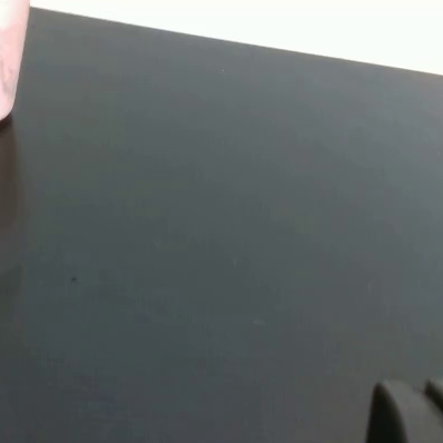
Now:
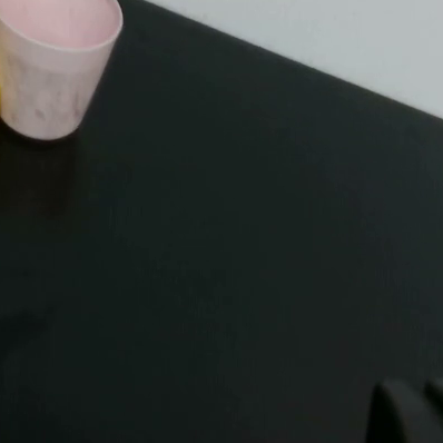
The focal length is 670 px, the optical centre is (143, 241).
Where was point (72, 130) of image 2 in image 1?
[6, 113]
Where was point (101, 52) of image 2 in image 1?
[20, 4]
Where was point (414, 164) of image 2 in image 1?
[362, 98]
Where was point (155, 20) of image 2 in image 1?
[70, 20]
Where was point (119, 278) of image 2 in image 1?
[90, 231]
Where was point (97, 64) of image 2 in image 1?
[15, 19]
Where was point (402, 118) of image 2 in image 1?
[337, 65]
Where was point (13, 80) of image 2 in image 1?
out of view
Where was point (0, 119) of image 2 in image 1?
out of view
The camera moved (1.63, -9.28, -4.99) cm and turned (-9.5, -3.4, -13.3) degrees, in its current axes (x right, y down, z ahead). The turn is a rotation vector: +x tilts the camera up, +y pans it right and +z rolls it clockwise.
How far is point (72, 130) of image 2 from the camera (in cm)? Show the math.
Match in image 1: (6, 113)
Lens distortion: small
With the camera's turn undone = (6, 113) rotated by (9.5, 3.4, 13.3) degrees = (88, -30)
Disparity in y = -30 - 130 = -160 px
Pixels from centre = -30 - 241 = -271 px
Depth = (focal length * move down - pixels from centre * move ahead) / disparity = (670 * (-9.28) - (-271) * (-4.99)) / (-160) = (-6217.6 - 1352.29) / (-160) = -7569.89 / (-160) = 47.3 cm
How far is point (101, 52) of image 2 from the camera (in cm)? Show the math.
Match in image 1: (20, 4)
Lens distortion: small
With the camera's turn undone = (20, 4) rotated by (9.5, 3.4, 13.3) degrees = (128, -147)
Disparity in y = -147 - 52 = -199 px
Pixels from centre = -147 - 241 = -388 px
Depth = (focal length * move down - pixels from centre * move ahead) / disparity = (670 * (-9.28) - (-388) * (-4.99)) / (-199) = (-6217.6 - 1936.12) / (-199) = -8153.72 / (-199) = 41.0 cm
